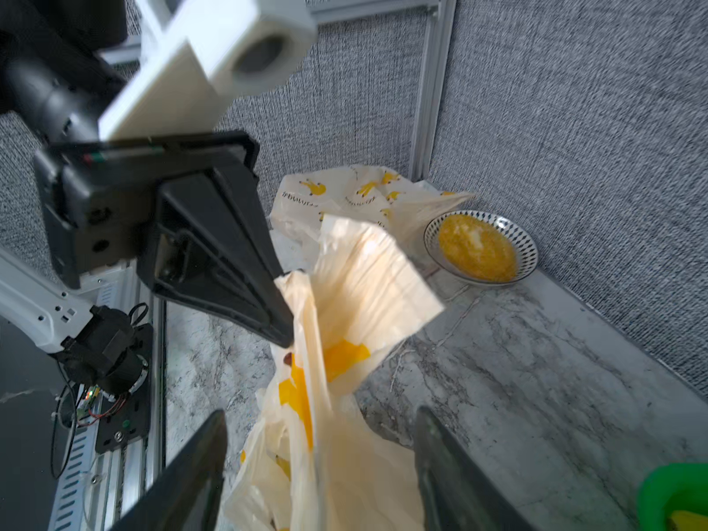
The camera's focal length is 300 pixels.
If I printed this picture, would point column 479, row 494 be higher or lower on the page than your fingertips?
lower
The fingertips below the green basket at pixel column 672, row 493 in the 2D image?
no
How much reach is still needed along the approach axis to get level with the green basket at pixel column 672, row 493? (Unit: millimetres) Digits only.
92
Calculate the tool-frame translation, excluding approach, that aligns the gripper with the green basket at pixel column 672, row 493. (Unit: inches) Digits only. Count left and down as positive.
-12.5, 8.3
